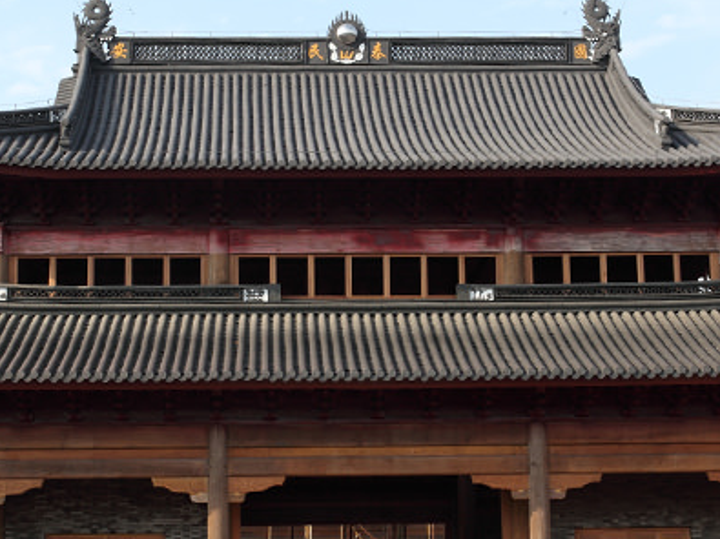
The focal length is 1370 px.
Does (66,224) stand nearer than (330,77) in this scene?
Yes

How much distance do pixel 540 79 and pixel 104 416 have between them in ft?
39.8

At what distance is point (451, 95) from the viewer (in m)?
26.9

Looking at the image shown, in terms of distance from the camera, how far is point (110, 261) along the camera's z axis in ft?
75.4

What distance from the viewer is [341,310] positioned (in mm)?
21882

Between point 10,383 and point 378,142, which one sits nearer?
point 10,383

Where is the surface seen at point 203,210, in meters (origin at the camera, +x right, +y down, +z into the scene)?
(-2.61, -0.98, 22.99)

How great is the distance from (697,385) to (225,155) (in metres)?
8.57

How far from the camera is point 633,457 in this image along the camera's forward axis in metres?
20.4

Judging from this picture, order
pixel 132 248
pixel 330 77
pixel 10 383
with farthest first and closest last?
pixel 330 77 → pixel 132 248 → pixel 10 383

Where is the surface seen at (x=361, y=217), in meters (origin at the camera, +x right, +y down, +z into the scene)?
(0.03, -0.87, 23.09)

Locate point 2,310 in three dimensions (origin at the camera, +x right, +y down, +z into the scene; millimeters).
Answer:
(-5574, 644, 21449)

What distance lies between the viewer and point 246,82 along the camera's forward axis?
2716 cm

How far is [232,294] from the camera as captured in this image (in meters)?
21.9

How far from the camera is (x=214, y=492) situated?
19.9 m

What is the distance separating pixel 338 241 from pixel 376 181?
121 cm

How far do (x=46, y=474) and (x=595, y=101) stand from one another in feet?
42.5

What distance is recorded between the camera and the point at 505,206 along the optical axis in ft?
75.5

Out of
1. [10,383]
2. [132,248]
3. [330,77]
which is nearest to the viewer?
[10,383]

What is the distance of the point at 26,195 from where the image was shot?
22.6 m

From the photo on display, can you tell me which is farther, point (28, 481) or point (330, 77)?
point (330, 77)

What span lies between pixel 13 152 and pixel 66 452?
17.2ft

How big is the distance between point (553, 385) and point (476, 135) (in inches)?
255
